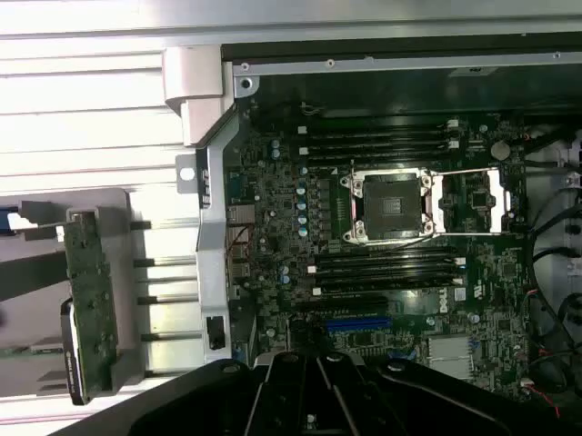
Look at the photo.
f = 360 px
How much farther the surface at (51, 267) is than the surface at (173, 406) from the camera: two hundred fifty-four millimetres.
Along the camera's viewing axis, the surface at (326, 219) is three hundred fifty-eight millimetres out.
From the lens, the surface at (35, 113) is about three hundred sixty-seven millimetres away.
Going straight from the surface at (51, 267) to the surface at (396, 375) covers three hundred forty-nine millimetres.
